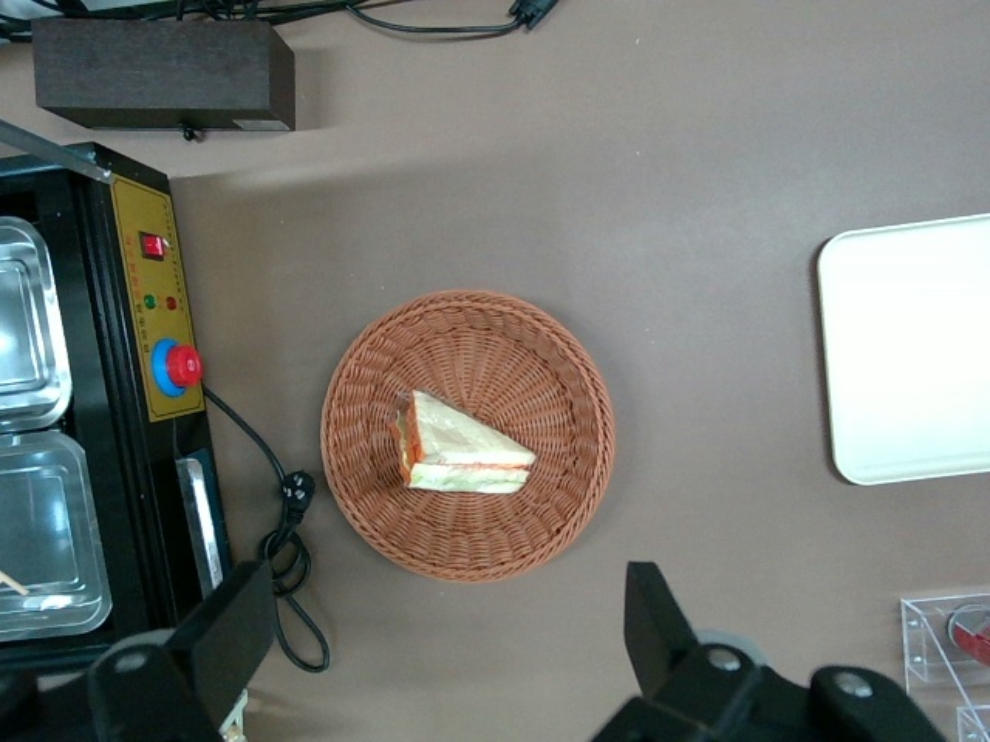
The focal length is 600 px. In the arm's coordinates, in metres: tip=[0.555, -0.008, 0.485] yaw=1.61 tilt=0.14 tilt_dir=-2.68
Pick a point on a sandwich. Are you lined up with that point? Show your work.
Sandwich: pixel (452, 455)
Spot straight below the gripper: (510, 410)
Offset right in the image ≈ -0.049 m
Offset up in the image ≈ -0.030 m
Image right, in the arm's axes = (cos(yaw), sin(yaw)) = (cos(1.61), sin(1.61)) = (-0.039, 0.999)
Image up, in the arm's axes = (-sin(yaw), cos(yaw)) = (-0.999, -0.039)
Move = offset right × image right + offset up × image up = -0.049 × (-0.039, 0.999) + (-0.030) × (-0.999, -0.039) = (0.032, -0.048) m
New position = tip + move = (0.555, -0.008) + (0.032, -0.048) = (0.587, -0.056) m
Distance to move = √(0.032² + (-0.048)²) = 0.058 m
Lined up (within 0.02 m)? 0.058 ≥ 0.02, so no
